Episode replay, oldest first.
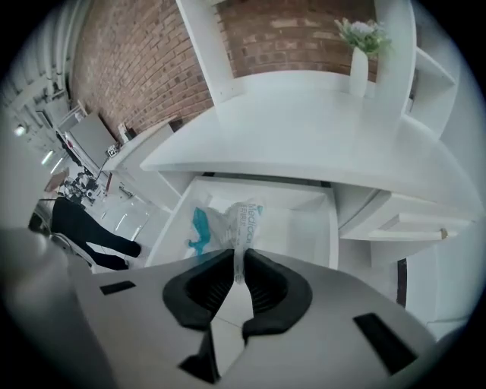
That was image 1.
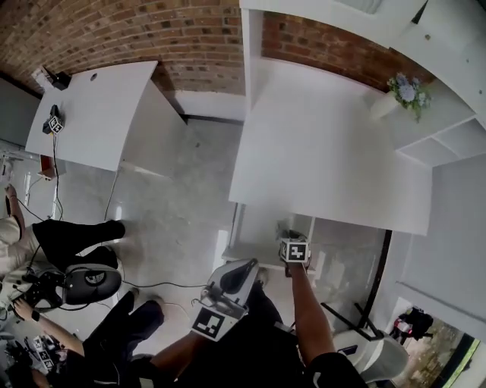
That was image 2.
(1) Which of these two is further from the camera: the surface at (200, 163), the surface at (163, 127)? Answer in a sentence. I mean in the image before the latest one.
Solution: The surface at (163, 127) is more distant.
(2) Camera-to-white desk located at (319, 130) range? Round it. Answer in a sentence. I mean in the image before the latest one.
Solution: I'd estimate 15 centimeters.
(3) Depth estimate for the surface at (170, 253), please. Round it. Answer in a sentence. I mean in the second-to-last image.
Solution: The surface at (170, 253) sits about 22 centimeters away.
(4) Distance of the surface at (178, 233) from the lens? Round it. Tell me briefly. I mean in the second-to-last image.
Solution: 24 centimeters from the camera.
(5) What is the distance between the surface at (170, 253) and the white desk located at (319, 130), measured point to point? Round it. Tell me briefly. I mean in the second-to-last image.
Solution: ~38 centimeters
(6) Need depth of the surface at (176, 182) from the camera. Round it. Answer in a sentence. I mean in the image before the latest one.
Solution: The surface at (176, 182) sits about 27 centimeters away.
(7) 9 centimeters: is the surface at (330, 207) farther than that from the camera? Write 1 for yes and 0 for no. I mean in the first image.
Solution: 1
